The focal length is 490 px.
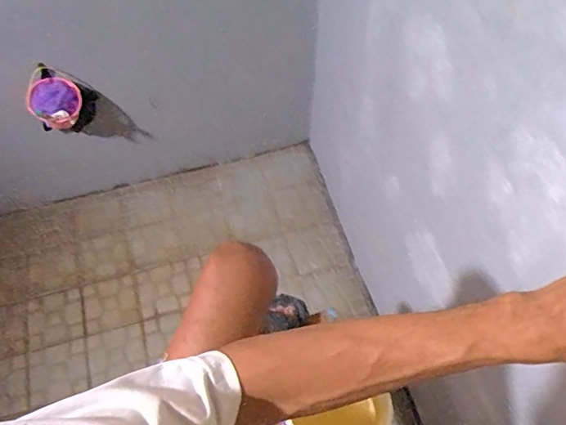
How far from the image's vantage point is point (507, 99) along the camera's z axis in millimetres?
801

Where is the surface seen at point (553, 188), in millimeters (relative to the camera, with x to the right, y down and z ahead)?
(395, -35, 722)

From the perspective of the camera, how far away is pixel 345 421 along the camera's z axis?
1.081m

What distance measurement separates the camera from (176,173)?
2128 mm

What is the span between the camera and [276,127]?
2.010m

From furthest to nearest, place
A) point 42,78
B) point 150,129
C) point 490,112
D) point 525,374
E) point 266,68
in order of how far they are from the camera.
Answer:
point 150,129 → point 266,68 → point 42,78 → point 525,374 → point 490,112

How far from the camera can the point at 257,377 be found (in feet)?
1.199

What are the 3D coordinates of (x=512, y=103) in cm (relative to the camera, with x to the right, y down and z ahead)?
(36.8, -17.5, 79.1)

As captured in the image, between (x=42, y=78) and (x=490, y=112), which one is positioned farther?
(x=42, y=78)

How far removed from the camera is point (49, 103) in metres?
1.578

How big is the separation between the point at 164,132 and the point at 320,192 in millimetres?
667

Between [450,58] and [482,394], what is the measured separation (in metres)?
1.004

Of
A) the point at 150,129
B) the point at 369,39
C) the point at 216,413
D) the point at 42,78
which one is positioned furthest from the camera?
the point at 150,129

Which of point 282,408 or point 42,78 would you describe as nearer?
point 282,408

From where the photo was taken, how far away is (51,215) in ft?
6.702

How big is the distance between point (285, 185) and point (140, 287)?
27.89 inches

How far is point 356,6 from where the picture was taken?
1.387 m

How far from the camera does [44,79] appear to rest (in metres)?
1.590

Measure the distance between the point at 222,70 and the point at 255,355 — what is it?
1.545m

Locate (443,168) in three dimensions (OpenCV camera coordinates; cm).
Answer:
(33.0, -9.0, 101.3)

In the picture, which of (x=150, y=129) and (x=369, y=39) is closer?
(x=369, y=39)

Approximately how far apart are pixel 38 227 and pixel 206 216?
0.678 metres

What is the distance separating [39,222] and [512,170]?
1835 mm
